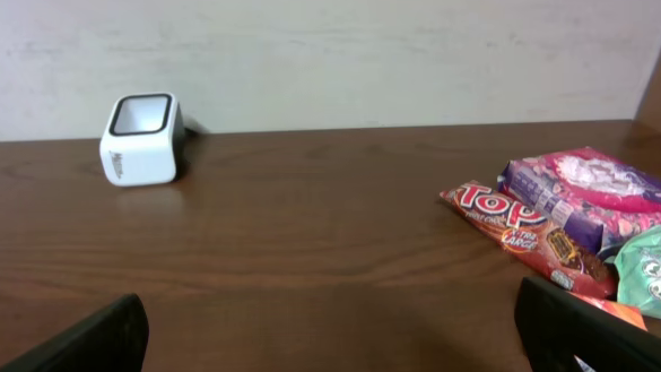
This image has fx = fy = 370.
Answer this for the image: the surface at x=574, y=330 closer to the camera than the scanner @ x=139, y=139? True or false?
true
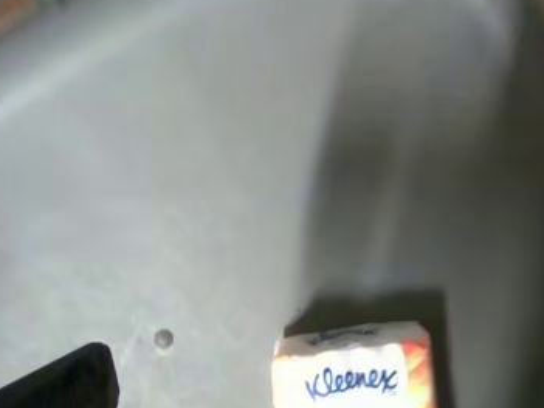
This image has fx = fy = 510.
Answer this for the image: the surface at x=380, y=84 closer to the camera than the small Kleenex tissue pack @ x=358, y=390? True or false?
false
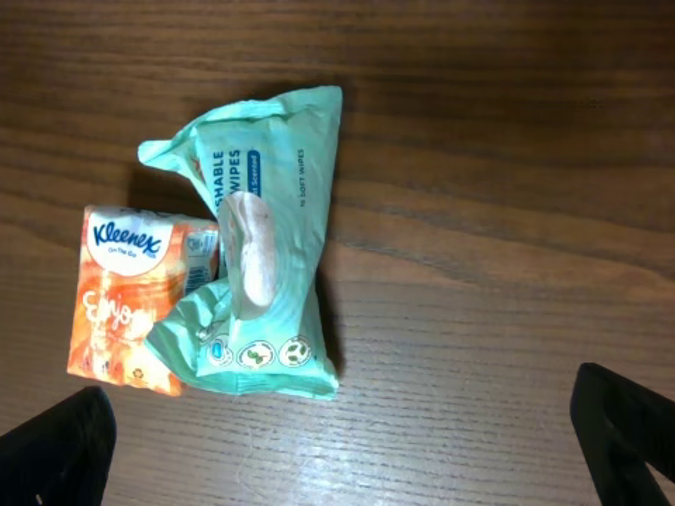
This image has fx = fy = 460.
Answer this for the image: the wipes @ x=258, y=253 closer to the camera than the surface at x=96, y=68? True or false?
true
